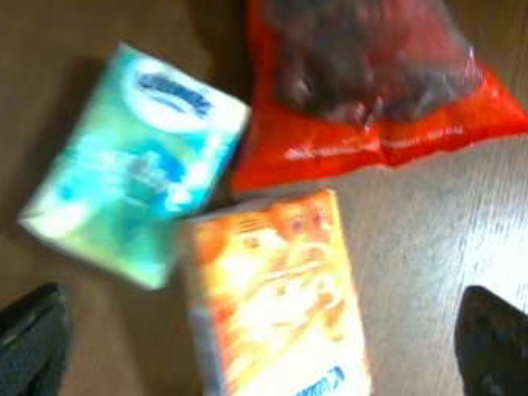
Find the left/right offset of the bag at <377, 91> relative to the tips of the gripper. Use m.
0.041 right
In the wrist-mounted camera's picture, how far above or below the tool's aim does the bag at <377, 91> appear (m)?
0.008 up
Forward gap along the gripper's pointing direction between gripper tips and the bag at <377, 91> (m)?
0.095
